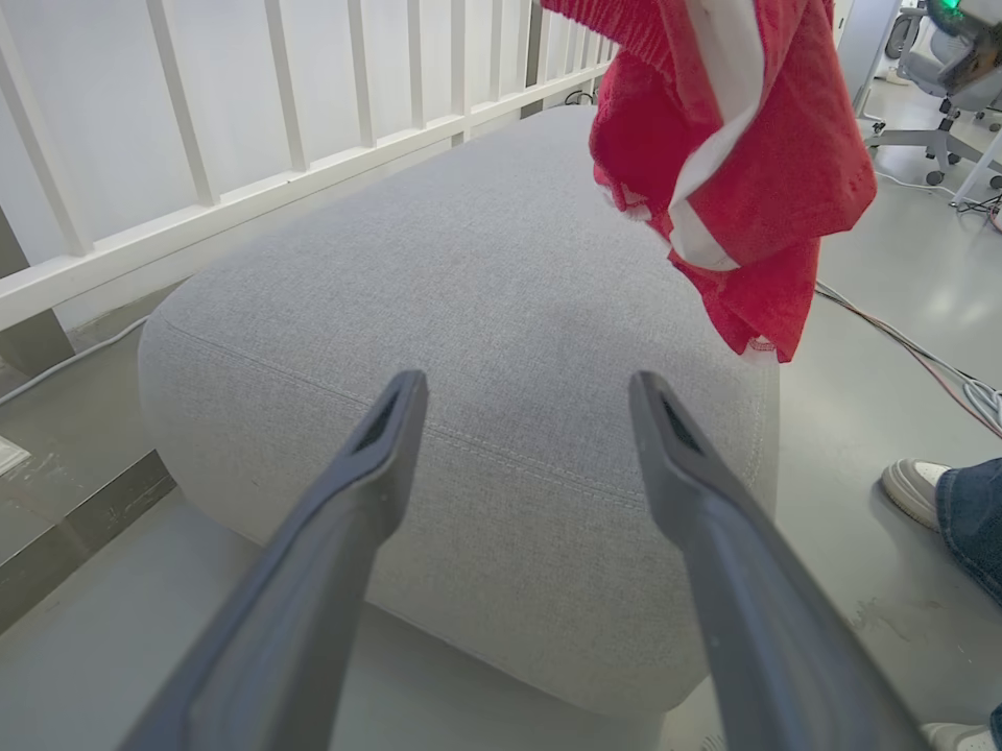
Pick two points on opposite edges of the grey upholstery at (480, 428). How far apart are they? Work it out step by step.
True size: about 54.8 cm
Edge pixels: (321, 209), (679, 702)
Size in pixels = sqrt((679 - 321)^2 + (702 - 209)^2) = 609 px
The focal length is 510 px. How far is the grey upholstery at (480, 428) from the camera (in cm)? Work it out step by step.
Distance from the camera = focal length * true size / size in pixels = 510 * 54.8 / 609 = 45.9 cm
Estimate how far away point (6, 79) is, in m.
0.494
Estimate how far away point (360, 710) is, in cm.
47.0
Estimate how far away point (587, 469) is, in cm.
32.2
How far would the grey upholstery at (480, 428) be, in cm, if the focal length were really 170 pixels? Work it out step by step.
Distance from the camera = focal length * true size / size in pixels = 170 * 54.8 / 609 = 15.3 cm
